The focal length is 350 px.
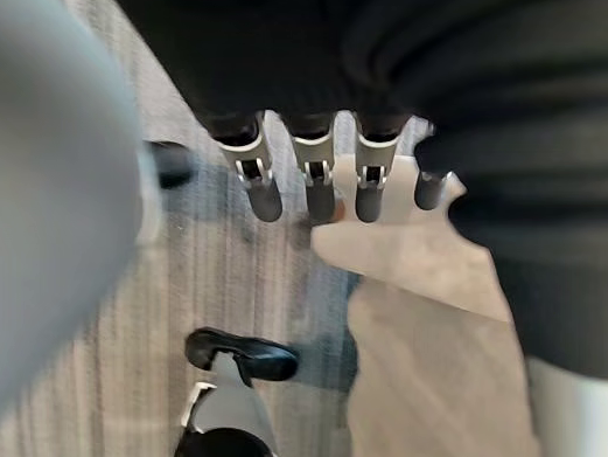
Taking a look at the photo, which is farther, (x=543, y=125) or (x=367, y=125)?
(x=367, y=125)

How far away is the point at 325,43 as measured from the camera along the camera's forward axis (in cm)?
6.9

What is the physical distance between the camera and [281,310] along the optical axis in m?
0.630

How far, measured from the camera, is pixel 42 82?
123mm

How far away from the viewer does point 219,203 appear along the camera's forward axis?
60.9 centimetres

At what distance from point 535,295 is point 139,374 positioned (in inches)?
26.93

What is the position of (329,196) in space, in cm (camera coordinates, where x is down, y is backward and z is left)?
(-1.7, -19.2, -1.4)

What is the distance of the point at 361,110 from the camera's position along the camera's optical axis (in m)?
0.089

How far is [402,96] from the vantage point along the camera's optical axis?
67mm

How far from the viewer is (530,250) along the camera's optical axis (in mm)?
60

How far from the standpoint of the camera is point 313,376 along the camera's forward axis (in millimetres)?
645

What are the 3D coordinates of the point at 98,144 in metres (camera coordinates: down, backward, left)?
(-0.031, -0.145, 0.077)

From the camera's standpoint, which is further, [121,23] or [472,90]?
[121,23]

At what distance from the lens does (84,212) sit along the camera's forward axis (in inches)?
5.69

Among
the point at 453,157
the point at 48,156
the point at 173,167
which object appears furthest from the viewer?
the point at 173,167

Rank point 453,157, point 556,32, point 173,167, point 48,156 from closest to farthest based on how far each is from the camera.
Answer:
point 556,32
point 453,157
point 48,156
point 173,167

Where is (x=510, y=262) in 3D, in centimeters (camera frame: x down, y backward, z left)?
(0.7, -6.6, -4.1)

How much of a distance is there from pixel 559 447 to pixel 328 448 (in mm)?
692

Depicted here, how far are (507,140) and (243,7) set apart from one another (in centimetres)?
5.1

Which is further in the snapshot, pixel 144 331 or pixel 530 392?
pixel 144 331

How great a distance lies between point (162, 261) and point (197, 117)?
54.1cm

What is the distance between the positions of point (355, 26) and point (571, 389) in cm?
8.3

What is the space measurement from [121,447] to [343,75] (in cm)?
76.5
